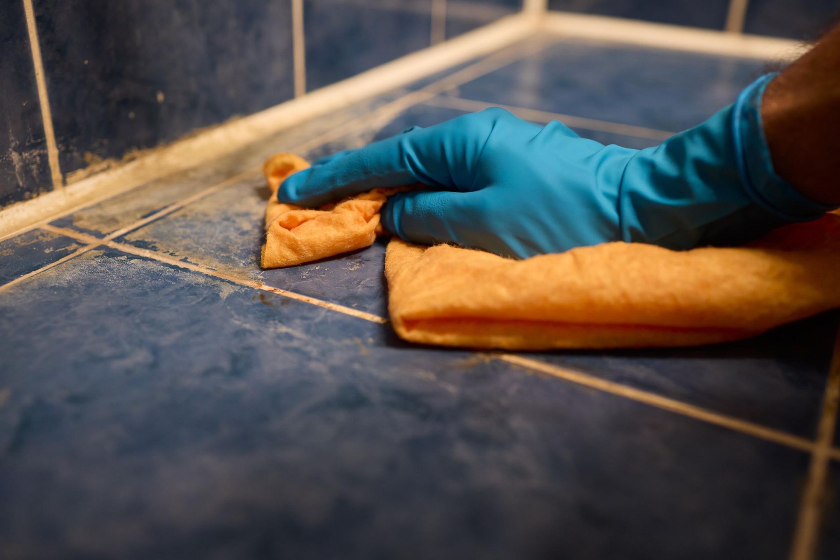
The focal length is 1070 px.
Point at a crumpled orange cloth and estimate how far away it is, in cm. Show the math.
Pixel: (315, 224)
Edge pixels: (266, 217), (380, 226)
Span in the image = sqrt((380 - 266)**2 + (226 - 217)**2) = 114 px
Actual span ~ 5.5 cm
Depth = focal length * actual span / span in the image = 1070 * 5.5 / 114 = 51.6 cm
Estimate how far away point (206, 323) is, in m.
0.47
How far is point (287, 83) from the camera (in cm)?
71.9
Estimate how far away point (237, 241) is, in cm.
53.7
